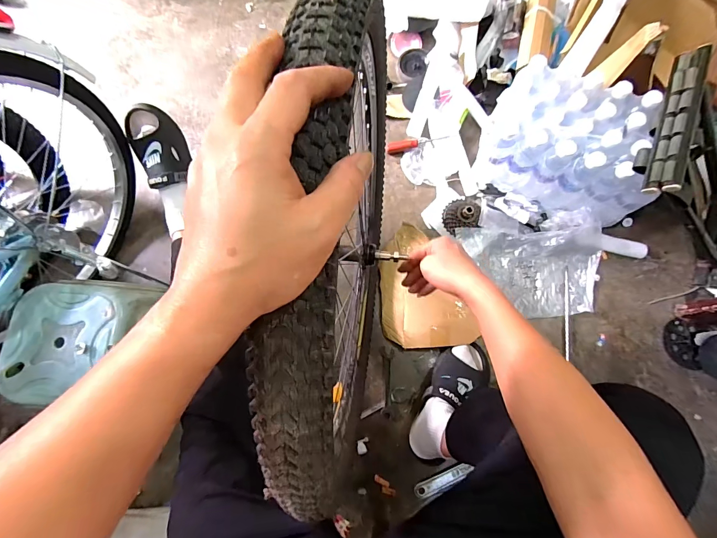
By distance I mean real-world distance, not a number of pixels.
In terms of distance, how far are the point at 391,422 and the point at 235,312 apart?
0.708 m

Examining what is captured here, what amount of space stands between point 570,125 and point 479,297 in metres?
0.545

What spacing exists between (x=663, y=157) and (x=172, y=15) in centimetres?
137.3

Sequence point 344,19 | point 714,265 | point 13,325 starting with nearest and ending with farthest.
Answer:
point 344,19 < point 13,325 < point 714,265

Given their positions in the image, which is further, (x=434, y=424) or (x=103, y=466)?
(x=434, y=424)

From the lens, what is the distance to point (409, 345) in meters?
0.800

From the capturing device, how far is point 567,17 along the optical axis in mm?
916

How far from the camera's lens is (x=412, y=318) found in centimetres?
81.4

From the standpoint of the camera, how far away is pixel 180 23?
109.8cm

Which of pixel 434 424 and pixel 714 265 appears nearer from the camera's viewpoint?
pixel 434 424

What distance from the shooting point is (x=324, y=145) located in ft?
0.698

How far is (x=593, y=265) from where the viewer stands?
84.5 cm

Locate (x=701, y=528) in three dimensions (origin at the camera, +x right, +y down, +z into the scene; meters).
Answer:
(0.755, 0.572, 0.771)

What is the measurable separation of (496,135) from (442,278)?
56.9 cm

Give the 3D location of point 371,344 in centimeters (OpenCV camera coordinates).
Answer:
(3.0, 18.2, 83.8)

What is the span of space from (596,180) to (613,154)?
66mm

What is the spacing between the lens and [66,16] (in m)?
1.085

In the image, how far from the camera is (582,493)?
27.7 cm

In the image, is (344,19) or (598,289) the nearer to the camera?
(344,19)

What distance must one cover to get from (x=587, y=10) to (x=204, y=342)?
119.4cm

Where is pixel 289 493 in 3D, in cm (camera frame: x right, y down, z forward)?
(-5.3, 17.3, 26.9)

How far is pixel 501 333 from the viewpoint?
0.395 m

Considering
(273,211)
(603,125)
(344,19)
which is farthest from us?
(603,125)
